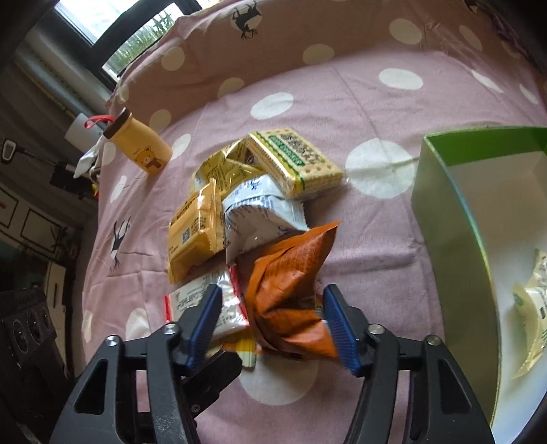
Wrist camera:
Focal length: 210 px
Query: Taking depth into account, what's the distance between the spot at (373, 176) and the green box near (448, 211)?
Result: 9.4cm
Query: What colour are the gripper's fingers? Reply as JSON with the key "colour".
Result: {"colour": "black"}
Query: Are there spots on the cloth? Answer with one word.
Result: Yes
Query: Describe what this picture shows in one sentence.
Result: A black robotic gripper reaches towards a small pile of wrapped packets on a spotted pink cloth, with an open green-edged box on the right.
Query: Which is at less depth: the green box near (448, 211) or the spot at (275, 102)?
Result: the green box near (448, 211)
